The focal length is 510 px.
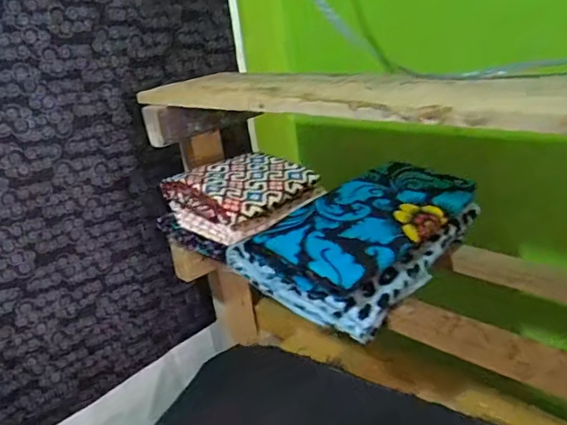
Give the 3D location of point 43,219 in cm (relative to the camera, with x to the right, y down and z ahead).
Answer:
(-33.6, 1.0, 70.8)

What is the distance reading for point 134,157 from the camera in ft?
2.572

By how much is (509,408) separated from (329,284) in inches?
12.73

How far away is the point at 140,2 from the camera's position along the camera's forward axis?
74.1cm

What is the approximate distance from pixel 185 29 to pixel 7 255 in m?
0.427

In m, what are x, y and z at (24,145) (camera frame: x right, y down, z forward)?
(-0.345, -0.089, 0.672)

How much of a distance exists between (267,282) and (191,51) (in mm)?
442

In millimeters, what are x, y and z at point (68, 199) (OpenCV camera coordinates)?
(-310, -18, 732)

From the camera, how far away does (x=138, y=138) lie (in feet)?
2.554

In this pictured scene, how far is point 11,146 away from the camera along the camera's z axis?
26.02 inches

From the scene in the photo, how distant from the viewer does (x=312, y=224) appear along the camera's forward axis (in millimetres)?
577

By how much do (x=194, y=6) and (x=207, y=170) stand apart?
286 millimetres

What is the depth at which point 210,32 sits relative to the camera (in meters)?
0.838

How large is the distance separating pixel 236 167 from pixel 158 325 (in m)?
0.335

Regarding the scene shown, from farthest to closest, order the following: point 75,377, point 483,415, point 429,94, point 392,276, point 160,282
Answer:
point 160,282 → point 75,377 → point 483,415 → point 392,276 → point 429,94

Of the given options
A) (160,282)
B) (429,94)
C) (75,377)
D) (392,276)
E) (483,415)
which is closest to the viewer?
(429,94)

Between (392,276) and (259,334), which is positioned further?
(259,334)

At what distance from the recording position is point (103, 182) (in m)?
0.763

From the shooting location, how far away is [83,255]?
29.93 inches

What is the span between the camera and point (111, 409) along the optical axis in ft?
2.805

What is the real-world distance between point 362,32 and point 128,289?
1.921 ft

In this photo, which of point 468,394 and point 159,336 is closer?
point 468,394
